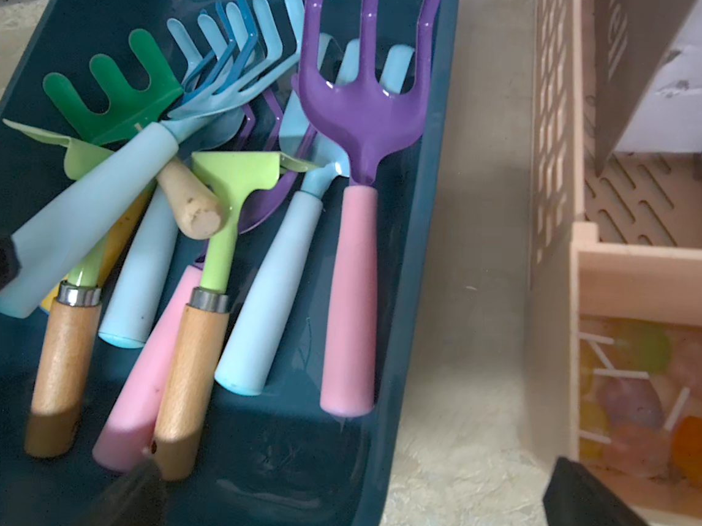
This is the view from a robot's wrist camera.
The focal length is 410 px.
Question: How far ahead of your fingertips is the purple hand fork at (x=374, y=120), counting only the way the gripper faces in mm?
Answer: 173 mm from the fingertips.

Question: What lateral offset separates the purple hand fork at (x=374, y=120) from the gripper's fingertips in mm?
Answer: Roughly 7 mm to the right.

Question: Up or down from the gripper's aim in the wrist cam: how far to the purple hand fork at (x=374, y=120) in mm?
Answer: Go 51 mm up.

